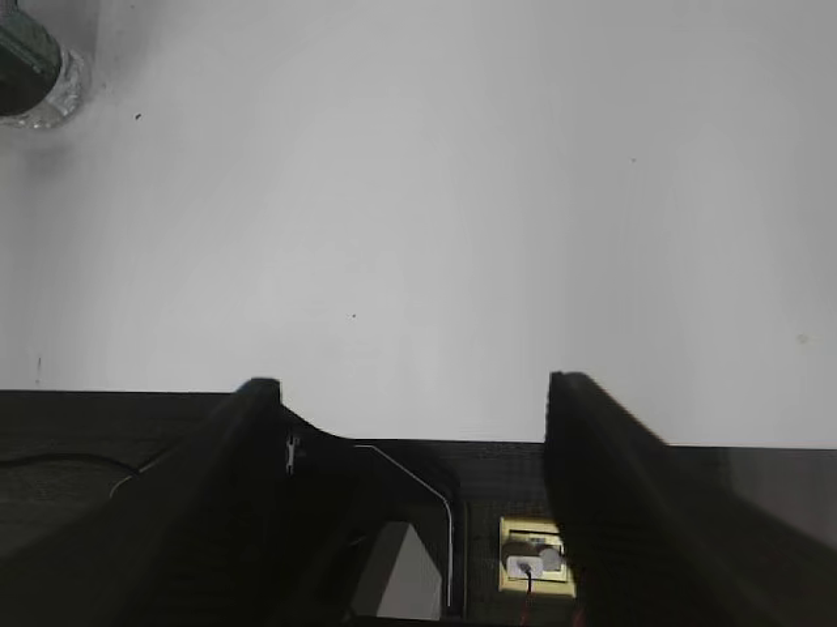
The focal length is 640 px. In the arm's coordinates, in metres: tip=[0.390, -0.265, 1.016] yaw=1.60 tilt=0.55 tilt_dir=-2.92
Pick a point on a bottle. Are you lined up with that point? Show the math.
Bottle: at (34, 79)
Where the gripper would land: (459, 380)
Offset right in the picture ≈ -0.227 m
Offset up in the picture ≈ 0.167 m
Picture right, in the arm's axes = (cos(yaw), sin(yaw)) = (cos(1.60), sin(1.60)) = (-0.029, 1.000)
Picture up, in the arm's axes = (-sin(yaw), cos(yaw)) = (-1.000, -0.029)
Move = offset right · picture right + offset up · picture up = -0.227 · (-0.029, 1.000) + 0.167 · (-1.000, -0.029) = (-0.160, -0.232) m
Target = tip + move = (0.390, -0.265) + (-0.160, -0.232) = (0.230, -0.497) m
Distance to move = √((-0.160)² + (-0.232)²) = 0.282 m
Lined up (within 0.02 m)? 0.282 ≥ 0.02, so no
